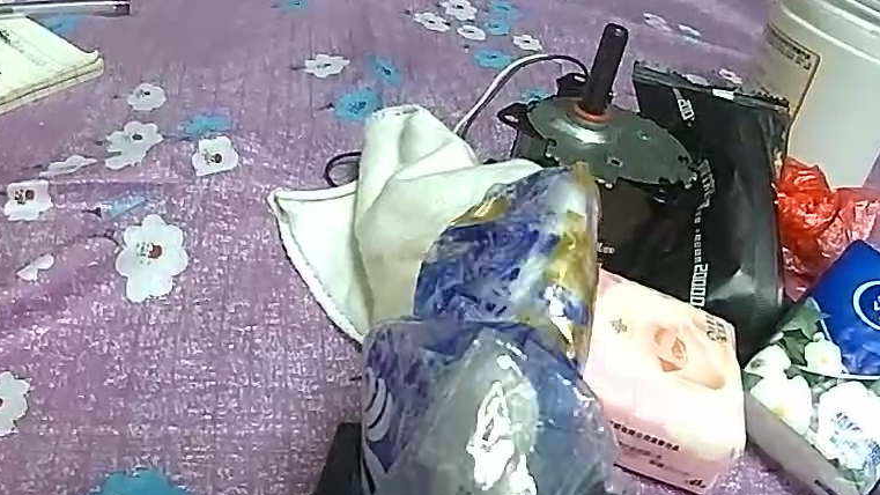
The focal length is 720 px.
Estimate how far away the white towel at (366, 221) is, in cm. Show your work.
Physical size: about 6.7 cm
Edges: (308, 288), (448, 129)
Size in the image = sqrt((448 - 308)^2 + (288 - 129)^2) = 212 px
Distance = focal length * physical size / size in the image = 720 * 6.7 / 212 = 22.8 cm
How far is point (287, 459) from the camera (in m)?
0.169
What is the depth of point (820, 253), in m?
0.265
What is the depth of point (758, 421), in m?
0.190
